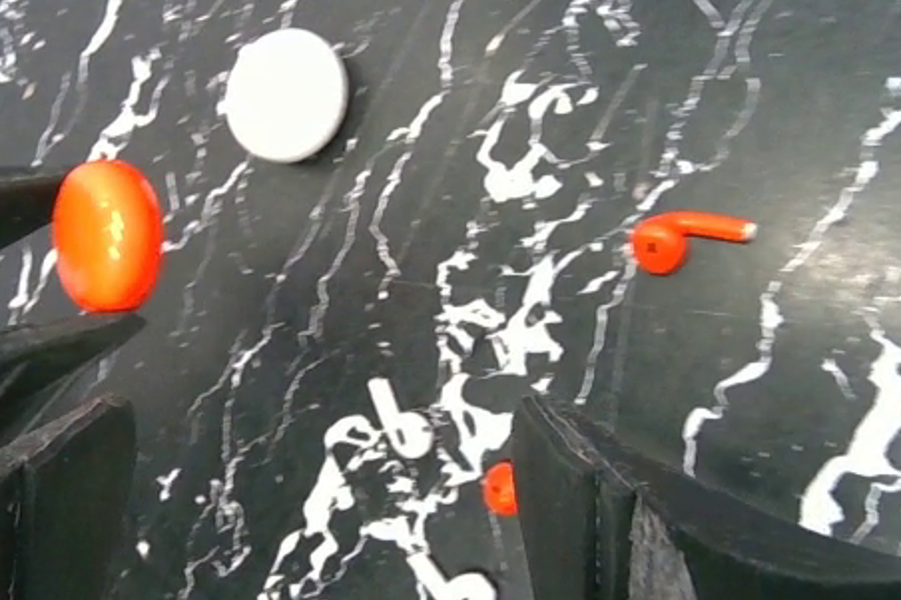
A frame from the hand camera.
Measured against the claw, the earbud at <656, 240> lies right.
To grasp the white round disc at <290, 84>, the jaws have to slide left.
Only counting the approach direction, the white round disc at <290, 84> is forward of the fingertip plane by 0.173 m.
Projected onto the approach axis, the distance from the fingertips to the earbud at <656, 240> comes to 0.076 m.
